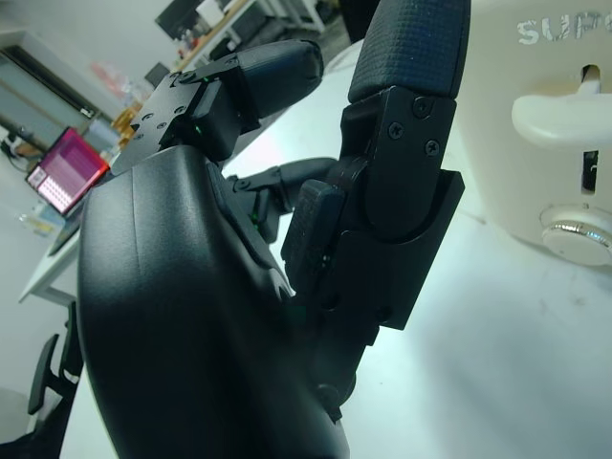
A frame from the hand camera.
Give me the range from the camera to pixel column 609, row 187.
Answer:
9 centimetres
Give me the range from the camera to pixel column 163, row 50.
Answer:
256 centimetres
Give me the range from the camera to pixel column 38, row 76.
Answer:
271 centimetres
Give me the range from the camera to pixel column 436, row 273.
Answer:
18 centimetres
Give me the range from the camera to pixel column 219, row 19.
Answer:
191 centimetres
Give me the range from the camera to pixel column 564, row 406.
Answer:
12 centimetres
